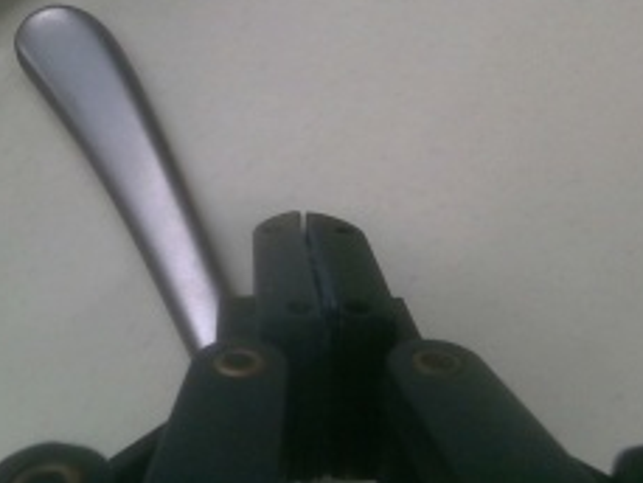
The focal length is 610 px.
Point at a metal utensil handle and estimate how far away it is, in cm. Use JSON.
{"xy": [113, 130], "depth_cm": 11.9}
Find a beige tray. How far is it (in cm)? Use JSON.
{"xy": [562, 102], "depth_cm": 12.3}
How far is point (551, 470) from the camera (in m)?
0.05
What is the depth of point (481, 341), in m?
0.11
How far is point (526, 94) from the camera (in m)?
0.12
